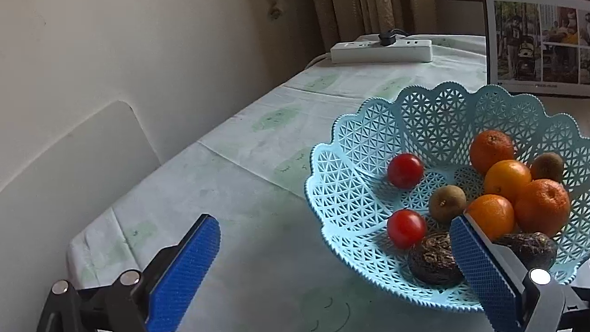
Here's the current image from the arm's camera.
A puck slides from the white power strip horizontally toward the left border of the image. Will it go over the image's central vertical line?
yes

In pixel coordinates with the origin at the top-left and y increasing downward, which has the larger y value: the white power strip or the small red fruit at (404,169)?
the small red fruit

